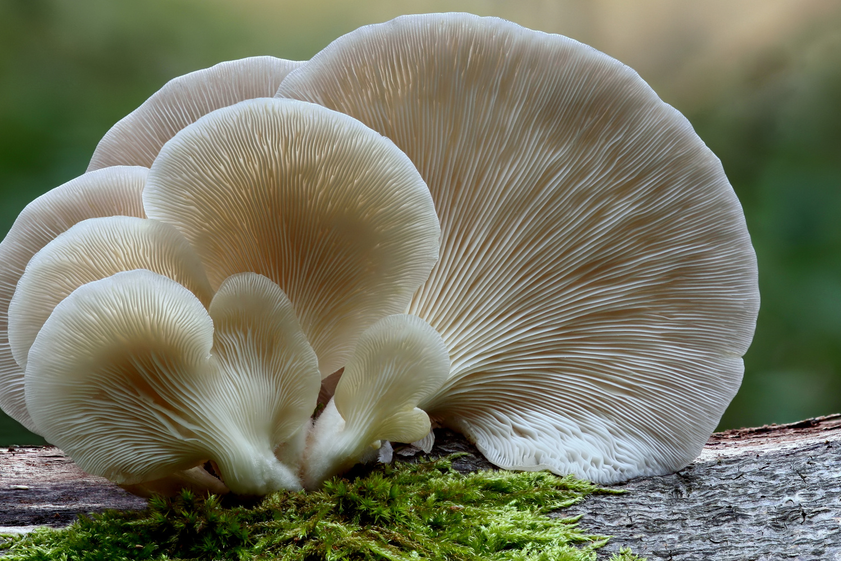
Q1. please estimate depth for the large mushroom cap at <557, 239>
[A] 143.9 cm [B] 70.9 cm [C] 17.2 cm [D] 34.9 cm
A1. [C]

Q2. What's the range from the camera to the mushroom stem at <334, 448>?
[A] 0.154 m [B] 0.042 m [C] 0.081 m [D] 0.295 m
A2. [A]

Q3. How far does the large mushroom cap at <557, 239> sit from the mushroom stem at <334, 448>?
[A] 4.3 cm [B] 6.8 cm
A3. [B]

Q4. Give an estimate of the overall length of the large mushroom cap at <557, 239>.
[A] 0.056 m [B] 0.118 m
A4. [B]

